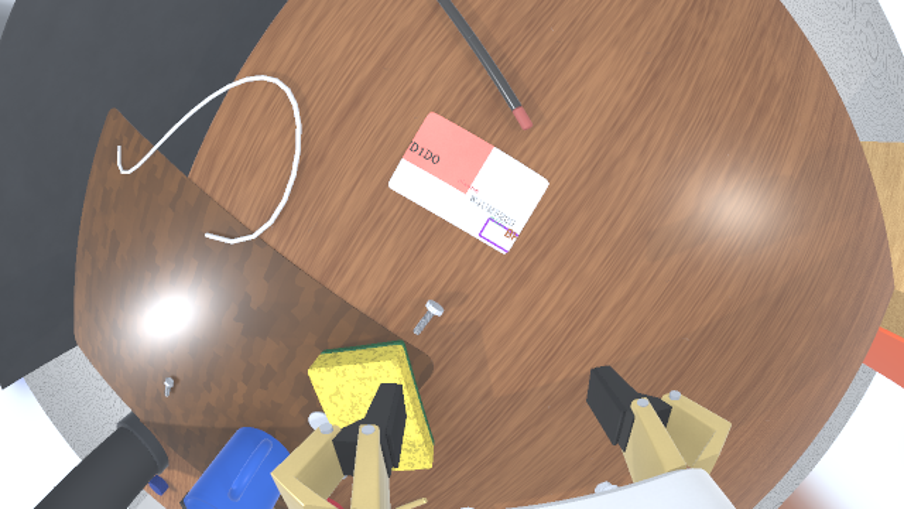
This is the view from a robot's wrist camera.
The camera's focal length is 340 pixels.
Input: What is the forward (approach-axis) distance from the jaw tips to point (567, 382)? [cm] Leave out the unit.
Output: 8.6
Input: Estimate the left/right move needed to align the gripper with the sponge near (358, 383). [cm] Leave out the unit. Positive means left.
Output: +7.9
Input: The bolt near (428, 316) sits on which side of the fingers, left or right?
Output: left
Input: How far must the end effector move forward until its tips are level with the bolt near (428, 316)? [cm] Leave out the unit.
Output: 8.0
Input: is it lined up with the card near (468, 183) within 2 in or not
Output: no
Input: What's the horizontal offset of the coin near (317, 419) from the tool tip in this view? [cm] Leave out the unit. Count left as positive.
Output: +12.9
